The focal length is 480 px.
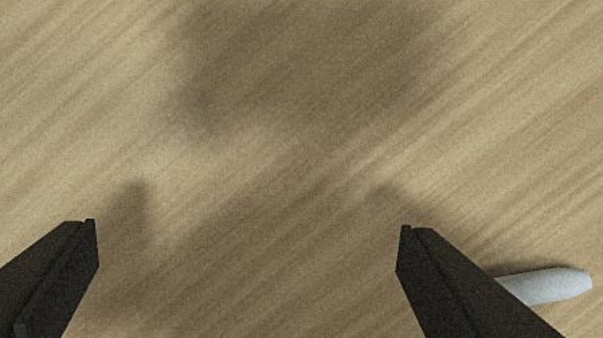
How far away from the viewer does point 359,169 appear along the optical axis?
156 mm

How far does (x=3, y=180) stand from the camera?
0.144m

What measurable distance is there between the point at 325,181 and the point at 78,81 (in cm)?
8.3

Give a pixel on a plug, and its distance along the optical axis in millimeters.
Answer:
[547,285], 160 millimeters

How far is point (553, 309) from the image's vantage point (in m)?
0.172

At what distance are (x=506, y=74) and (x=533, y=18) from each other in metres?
0.019

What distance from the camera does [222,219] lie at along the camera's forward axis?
154 mm

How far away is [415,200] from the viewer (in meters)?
0.160

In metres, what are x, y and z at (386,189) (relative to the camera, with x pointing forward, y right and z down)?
(0.159, 0.027, 0.007)

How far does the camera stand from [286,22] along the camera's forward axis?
14.6cm

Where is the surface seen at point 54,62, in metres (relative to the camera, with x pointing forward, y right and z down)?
(0.140, -0.075, -0.033)

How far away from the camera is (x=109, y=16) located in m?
0.140

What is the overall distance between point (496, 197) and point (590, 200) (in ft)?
0.100

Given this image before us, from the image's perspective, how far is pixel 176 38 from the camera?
143 millimetres
